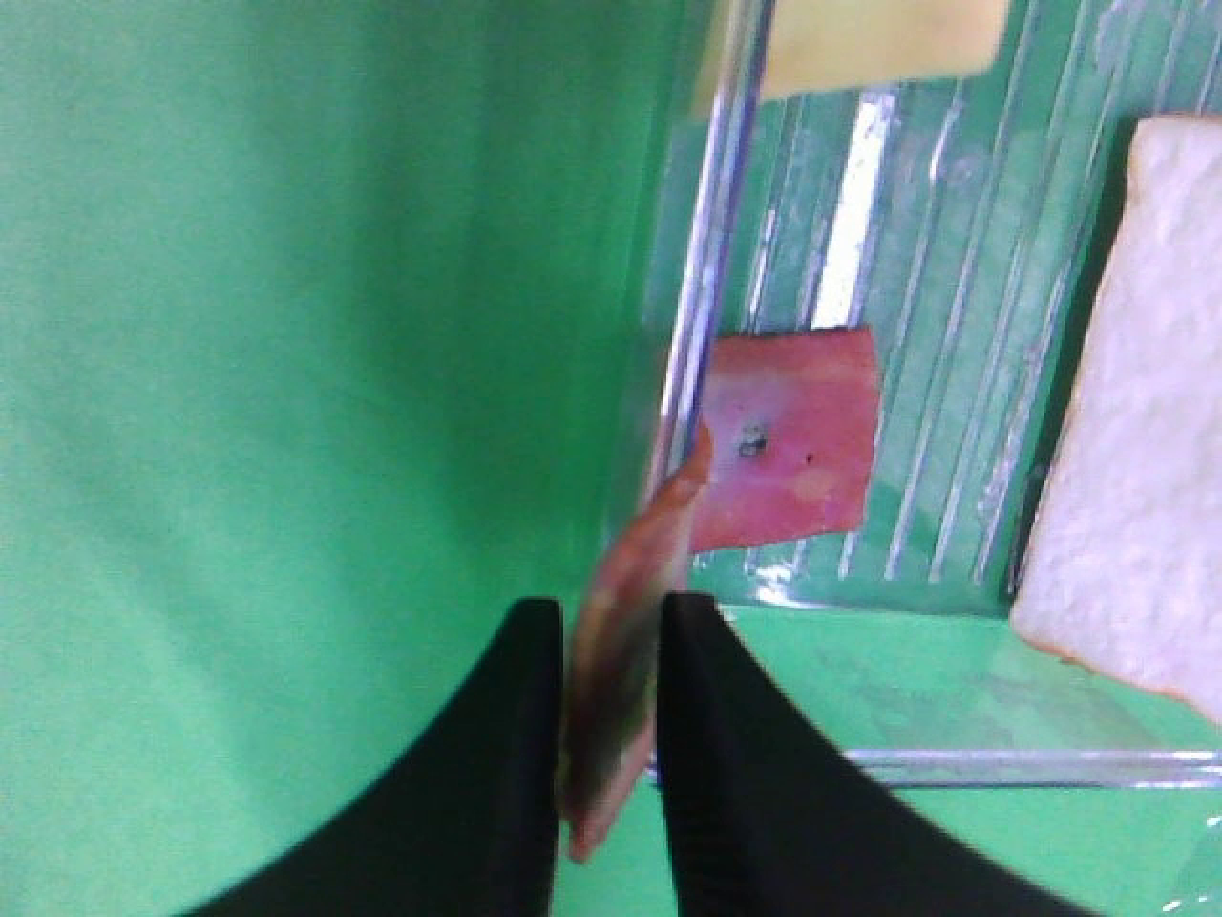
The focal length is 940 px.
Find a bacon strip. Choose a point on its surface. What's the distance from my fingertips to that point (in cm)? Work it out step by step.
Where the fingertips would meet: at (606, 664), depth ≈ 12.1 cm
Bacon strip: at (787, 438), depth ≈ 19.0 cm
Forward = object depth - fingertip depth = 19.0 - 12.1 = 6.9 cm
Right of the fingertips ≈ 3.6 cm
Down from the fingertips ≈ -2.7 cm
Total distance = √(forward² + right² + down²) = √(6.9² + 3.6² + (-2.7)²) = 8.2 cm
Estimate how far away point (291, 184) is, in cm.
16.1
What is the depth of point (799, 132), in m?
0.177
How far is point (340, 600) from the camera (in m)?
0.183
